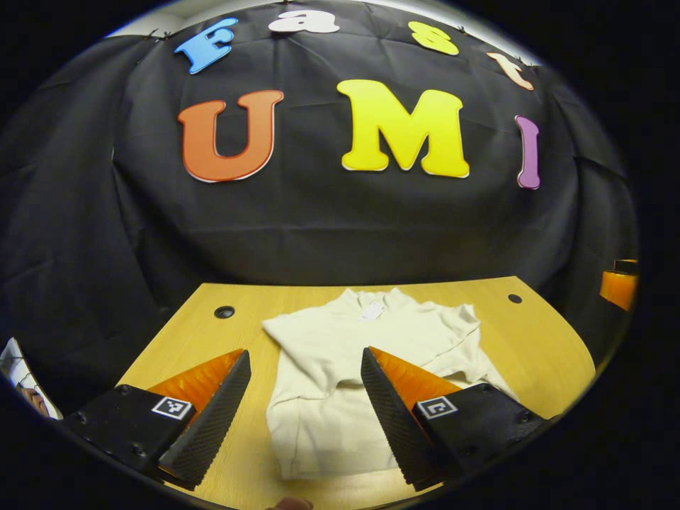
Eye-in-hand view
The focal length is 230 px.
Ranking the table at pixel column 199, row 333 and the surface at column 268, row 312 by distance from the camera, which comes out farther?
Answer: the surface at column 268, row 312
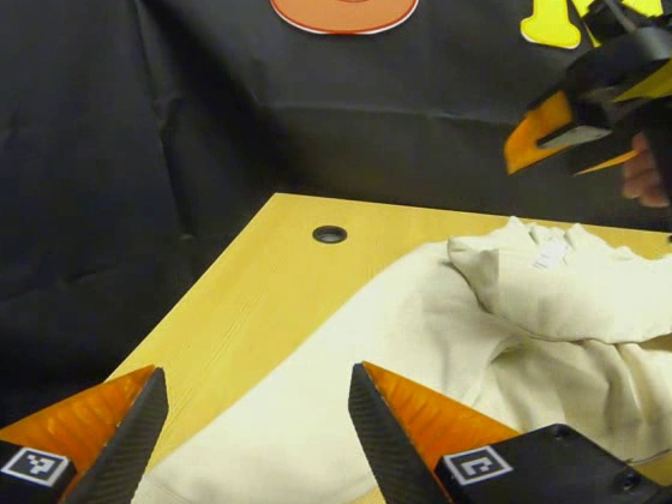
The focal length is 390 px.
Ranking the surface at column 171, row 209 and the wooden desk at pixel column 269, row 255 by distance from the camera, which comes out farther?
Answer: the surface at column 171, row 209
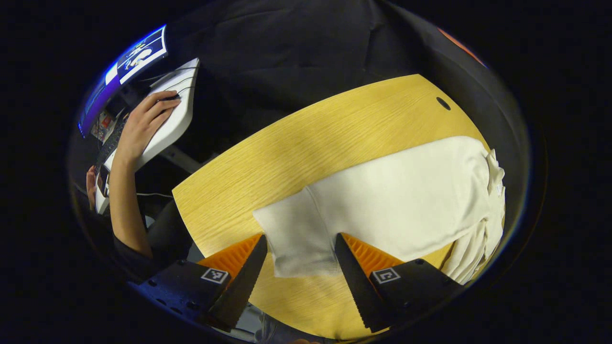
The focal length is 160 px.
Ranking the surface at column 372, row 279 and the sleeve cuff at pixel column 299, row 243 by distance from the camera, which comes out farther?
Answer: the sleeve cuff at pixel column 299, row 243
